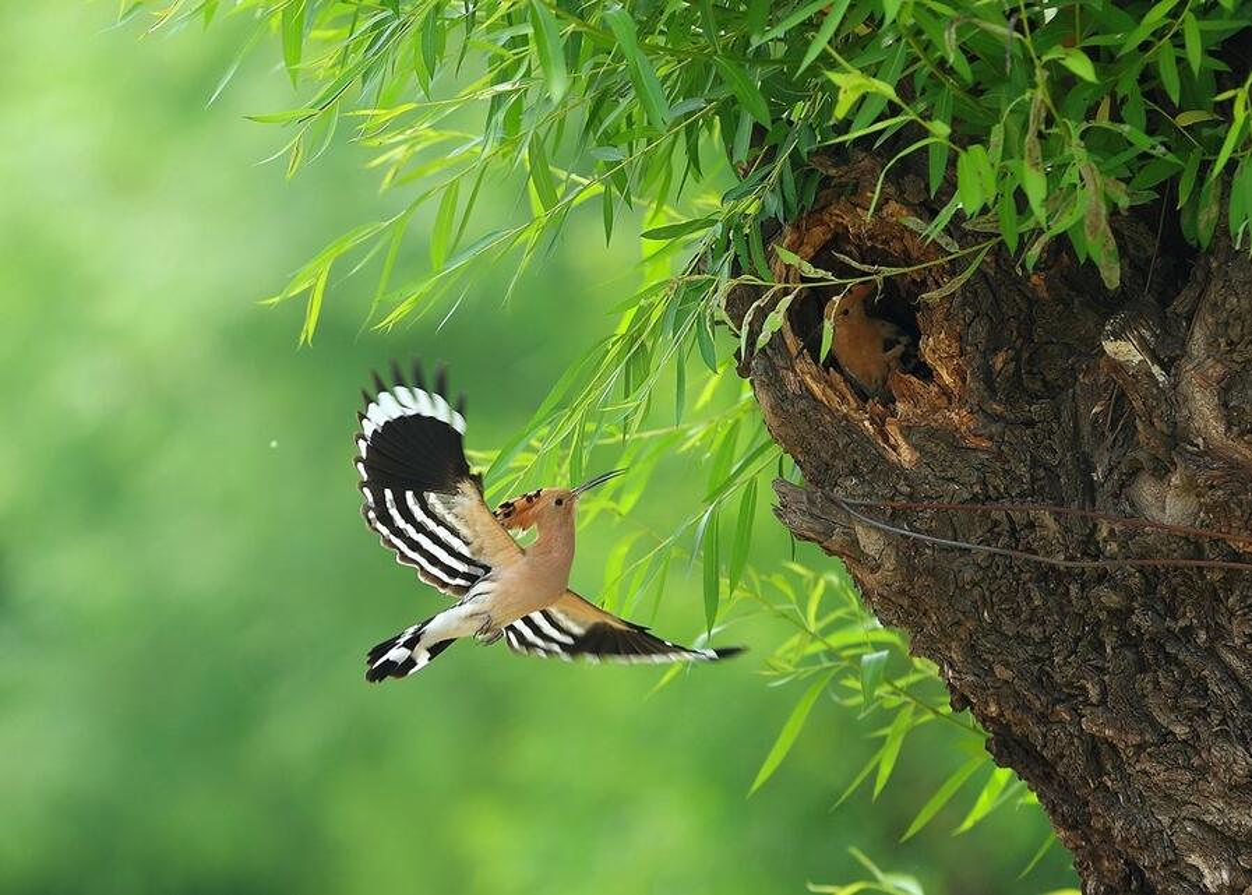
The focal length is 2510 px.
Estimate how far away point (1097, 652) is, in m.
1.919
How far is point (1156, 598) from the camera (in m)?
1.896
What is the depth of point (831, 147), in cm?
194.4
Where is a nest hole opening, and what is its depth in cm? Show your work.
Pixel: (875, 306)
Endpoints: (797, 298), (921, 335)
Span in pixels = √((921 - 797)² + (335 - 298)²) = 129 px
Physical span ≈ 10.5 cm
Distance = focal length × physical span / span in pixels = 2510 × 10.5 / 129 = 204.3 cm
